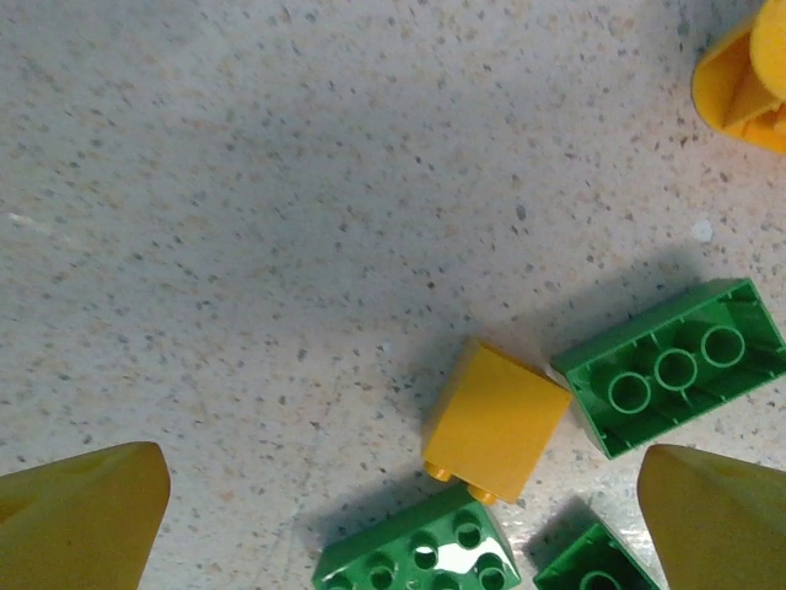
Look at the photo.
Prompt: fingertips to the yellow brick, forward component along the approach axis only in centimeters? Answer in JSON.
Response: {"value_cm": 4.3}

Prompt: Which way must you shift to be aligned with the yellow brick: left or right? Answer in JSON.
Response: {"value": "right"}

